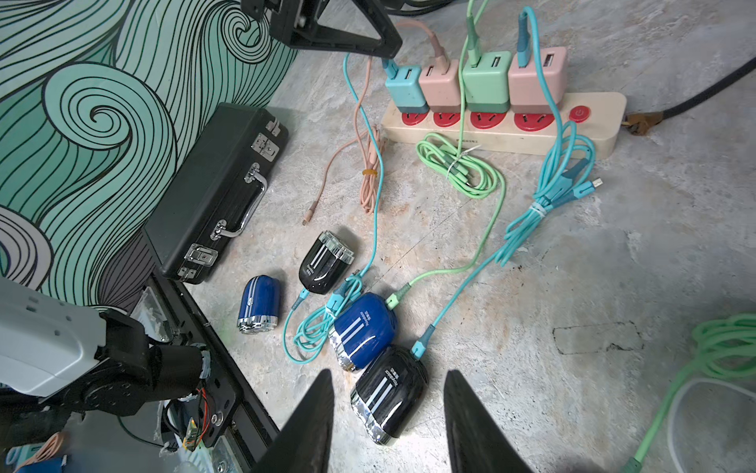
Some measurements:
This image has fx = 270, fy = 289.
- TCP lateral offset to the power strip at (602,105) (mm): right 190
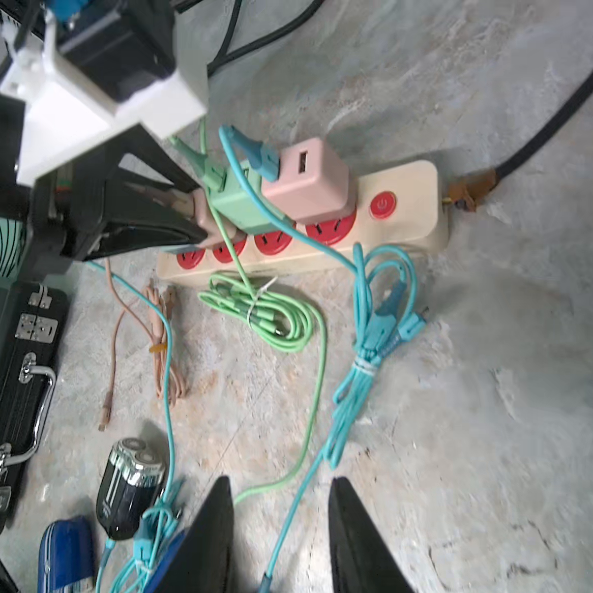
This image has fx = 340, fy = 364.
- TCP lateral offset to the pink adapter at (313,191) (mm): right 19
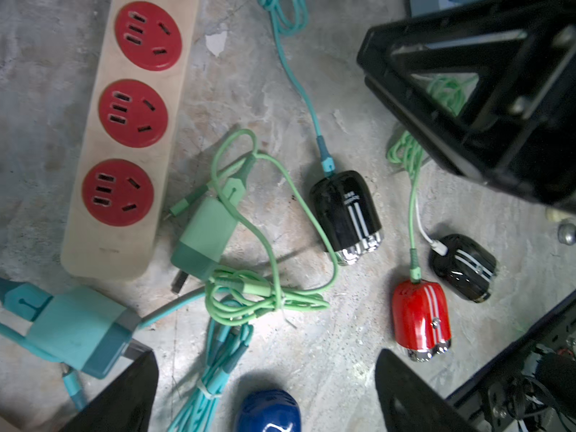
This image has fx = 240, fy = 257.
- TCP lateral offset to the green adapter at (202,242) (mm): left 41
